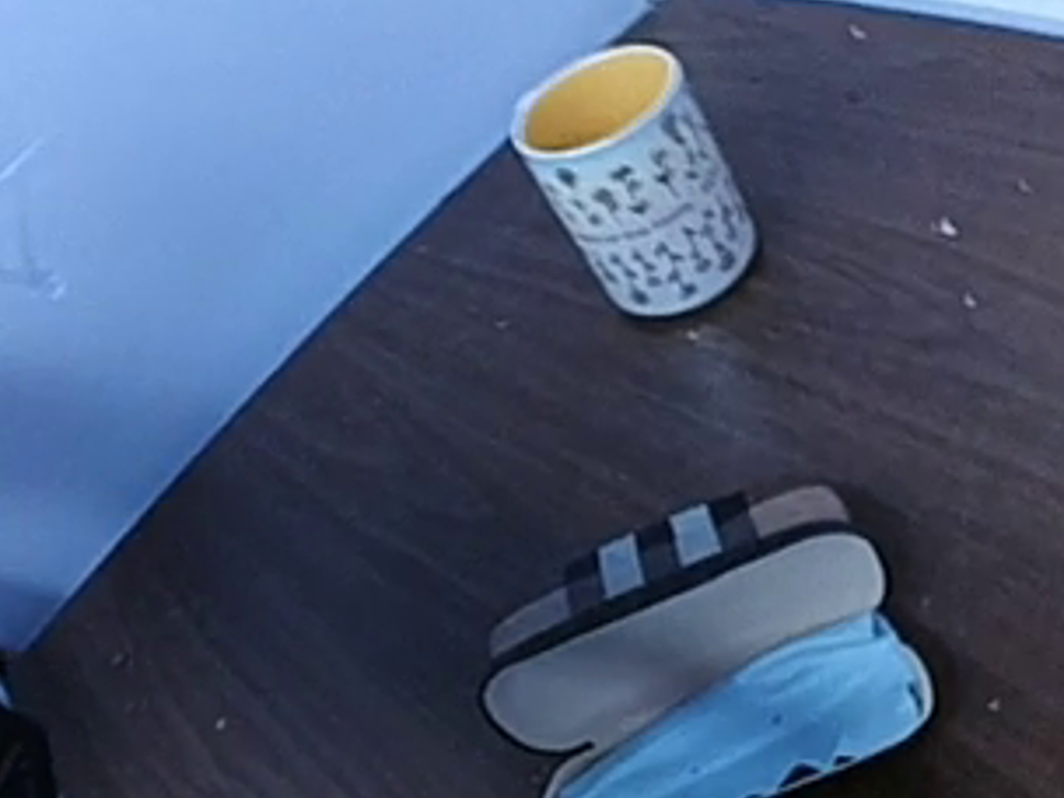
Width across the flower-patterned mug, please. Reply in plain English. The real width of the flower-patterned mug is roughly 8.3 centimetres.
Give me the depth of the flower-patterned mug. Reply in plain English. From the lens, the flower-patterned mug is about 53.1 centimetres away.
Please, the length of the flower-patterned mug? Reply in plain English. The longest visible dimension of the flower-patterned mug is 14.3 centimetres.
